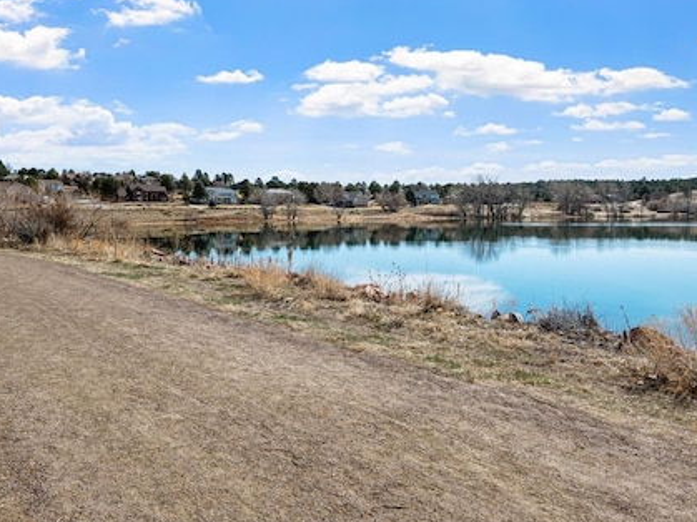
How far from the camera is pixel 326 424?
5.58 m

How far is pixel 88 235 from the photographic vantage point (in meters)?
24.4

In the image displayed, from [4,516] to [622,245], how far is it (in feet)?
157

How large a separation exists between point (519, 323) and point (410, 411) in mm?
6100

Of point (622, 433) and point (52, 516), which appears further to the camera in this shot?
point (622, 433)

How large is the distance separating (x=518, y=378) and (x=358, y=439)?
269 cm

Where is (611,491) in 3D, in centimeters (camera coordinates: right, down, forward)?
(173, 151, 447)

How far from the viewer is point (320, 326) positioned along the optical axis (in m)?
9.95

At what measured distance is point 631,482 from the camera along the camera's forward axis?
463 centimetres

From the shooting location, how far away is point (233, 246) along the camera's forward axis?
139ft

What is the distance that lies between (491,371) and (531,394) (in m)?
0.95

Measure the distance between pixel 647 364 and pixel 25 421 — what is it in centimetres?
632

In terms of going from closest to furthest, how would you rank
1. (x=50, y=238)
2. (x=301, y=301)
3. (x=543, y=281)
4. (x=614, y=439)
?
(x=614, y=439) → (x=301, y=301) → (x=50, y=238) → (x=543, y=281)

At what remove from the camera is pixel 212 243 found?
1810 inches

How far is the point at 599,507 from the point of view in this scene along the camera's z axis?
4234 mm

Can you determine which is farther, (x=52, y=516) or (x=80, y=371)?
(x=80, y=371)

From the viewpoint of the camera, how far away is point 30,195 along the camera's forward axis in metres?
27.4

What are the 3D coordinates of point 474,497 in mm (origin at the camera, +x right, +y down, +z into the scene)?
(799, 1500, 4295)

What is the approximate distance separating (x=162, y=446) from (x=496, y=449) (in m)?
2.51

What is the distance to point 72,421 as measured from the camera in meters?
5.47

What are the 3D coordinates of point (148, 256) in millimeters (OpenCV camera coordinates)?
(-6084, -126, 20298)

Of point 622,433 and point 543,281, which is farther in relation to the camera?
point 543,281

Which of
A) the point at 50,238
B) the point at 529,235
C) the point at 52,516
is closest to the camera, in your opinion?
the point at 52,516
